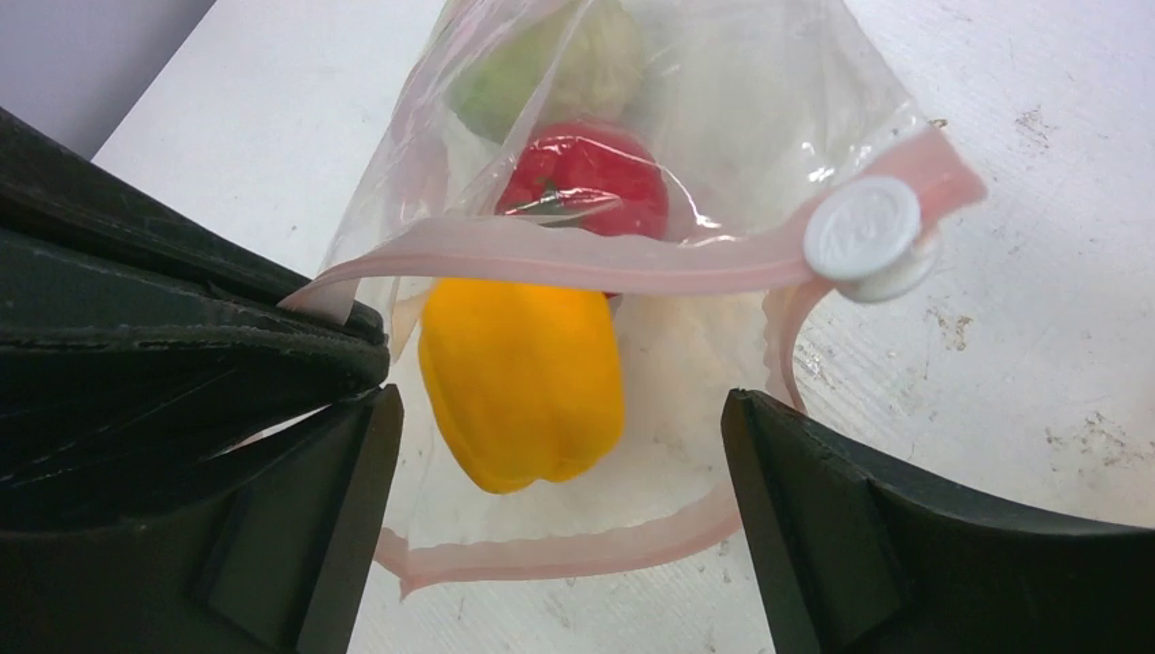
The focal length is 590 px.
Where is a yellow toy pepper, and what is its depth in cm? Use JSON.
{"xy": [519, 360], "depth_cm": 21.2}
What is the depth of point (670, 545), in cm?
27.8
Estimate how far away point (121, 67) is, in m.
0.452
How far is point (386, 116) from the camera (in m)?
0.374
